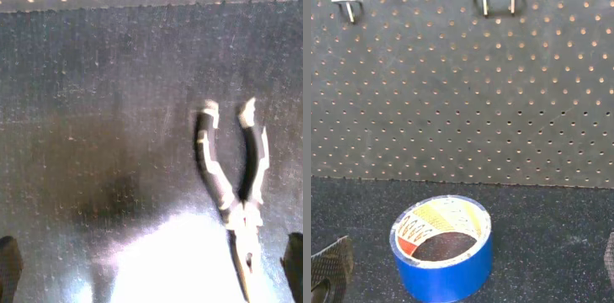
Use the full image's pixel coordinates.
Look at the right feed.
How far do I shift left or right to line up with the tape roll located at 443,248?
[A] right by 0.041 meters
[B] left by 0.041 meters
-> [B]
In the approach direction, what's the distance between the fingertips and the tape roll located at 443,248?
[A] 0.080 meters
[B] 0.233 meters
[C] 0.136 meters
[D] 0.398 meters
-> [C]
